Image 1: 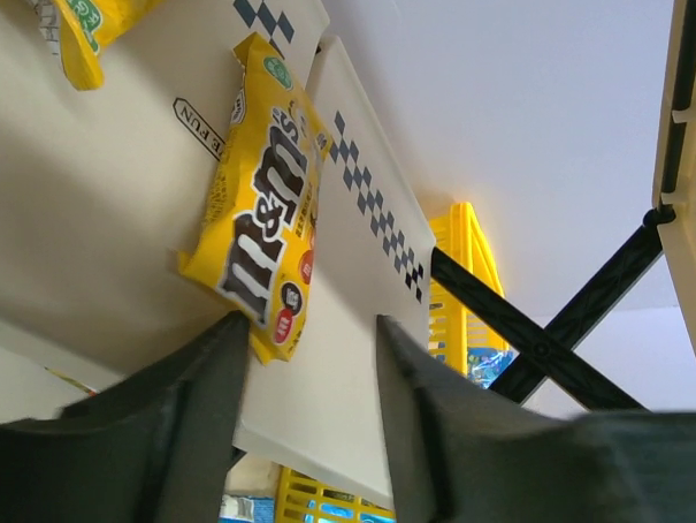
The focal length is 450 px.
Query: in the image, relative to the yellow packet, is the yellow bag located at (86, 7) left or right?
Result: Left.
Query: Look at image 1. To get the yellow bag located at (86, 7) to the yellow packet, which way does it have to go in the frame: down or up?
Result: Down.
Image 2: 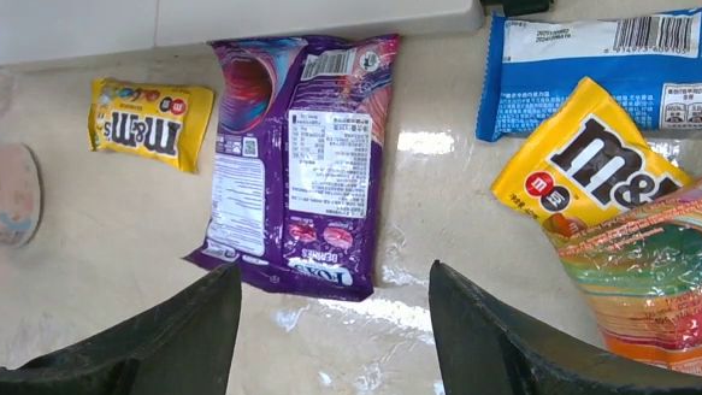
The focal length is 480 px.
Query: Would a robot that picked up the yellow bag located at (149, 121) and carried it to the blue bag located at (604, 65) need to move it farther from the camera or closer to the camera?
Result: Closer.
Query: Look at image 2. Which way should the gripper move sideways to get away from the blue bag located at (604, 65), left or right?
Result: Left.
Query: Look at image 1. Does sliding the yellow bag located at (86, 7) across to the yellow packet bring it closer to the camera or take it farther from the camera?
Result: Farther.
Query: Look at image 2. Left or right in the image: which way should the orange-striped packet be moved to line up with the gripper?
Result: Left.
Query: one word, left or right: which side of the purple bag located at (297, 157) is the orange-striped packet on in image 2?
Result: Right.
